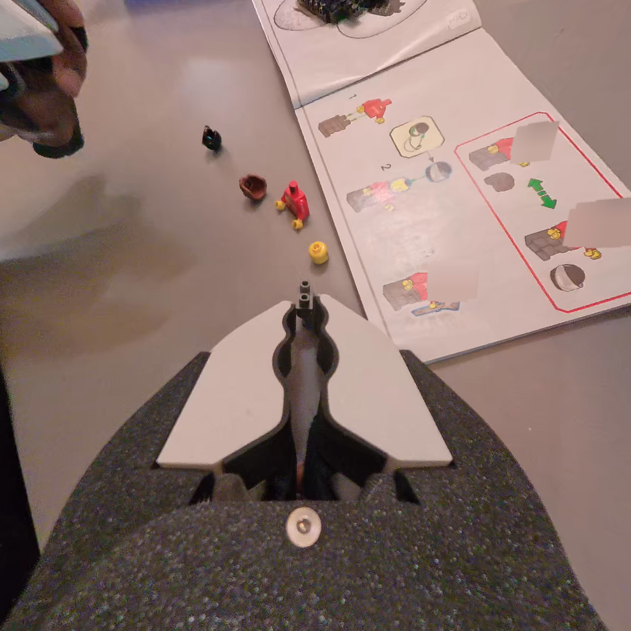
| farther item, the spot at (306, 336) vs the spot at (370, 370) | The spot at (306, 336). |
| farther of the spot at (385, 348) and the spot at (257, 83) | The spot at (257, 83). |
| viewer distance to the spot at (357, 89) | 203 millimeters. |
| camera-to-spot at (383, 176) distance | 173 millimeters. |
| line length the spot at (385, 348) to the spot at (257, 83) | 245 millimeters. |
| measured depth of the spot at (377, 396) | 78 millimeters. |
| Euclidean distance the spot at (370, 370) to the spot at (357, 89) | 205 millimeters. |
